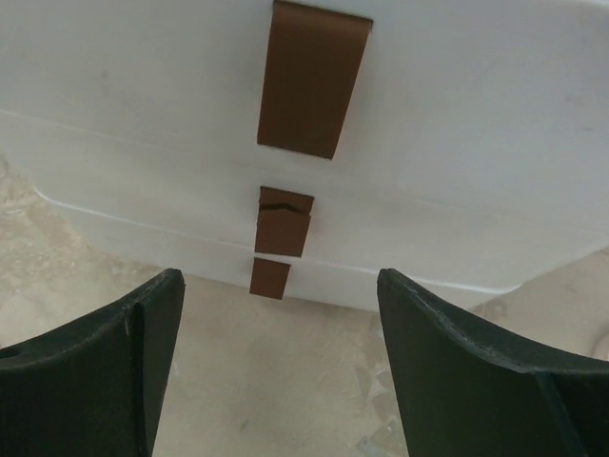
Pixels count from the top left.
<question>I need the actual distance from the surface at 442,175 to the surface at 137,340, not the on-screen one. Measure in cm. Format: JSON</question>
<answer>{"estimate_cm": 10.0}</answer>
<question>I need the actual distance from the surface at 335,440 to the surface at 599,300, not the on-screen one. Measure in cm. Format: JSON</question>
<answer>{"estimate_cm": 21.9}</answer>
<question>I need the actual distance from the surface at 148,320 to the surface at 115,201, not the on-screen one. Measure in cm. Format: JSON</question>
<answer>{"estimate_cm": 10.1}</answer>
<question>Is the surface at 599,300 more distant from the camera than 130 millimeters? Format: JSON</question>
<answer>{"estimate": true}</answer>
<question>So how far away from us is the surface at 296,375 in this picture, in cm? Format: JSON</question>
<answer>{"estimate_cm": 25.8}</answer>
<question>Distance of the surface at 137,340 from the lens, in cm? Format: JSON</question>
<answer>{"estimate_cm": 10.1}</answer>
